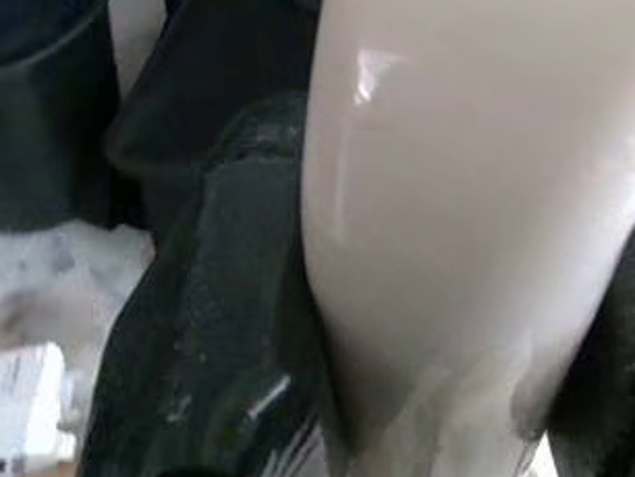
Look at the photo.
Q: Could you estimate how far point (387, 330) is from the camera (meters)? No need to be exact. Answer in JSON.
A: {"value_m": 0.06}
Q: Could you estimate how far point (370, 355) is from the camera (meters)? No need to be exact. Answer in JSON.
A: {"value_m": 0.06}
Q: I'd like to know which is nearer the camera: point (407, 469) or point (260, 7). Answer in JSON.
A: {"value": "point (407, 469)"}
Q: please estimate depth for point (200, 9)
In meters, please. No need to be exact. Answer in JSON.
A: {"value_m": 0.85}
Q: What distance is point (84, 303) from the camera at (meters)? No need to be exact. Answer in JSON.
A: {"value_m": 0.91}
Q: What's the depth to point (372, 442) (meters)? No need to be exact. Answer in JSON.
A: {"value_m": 0.07}
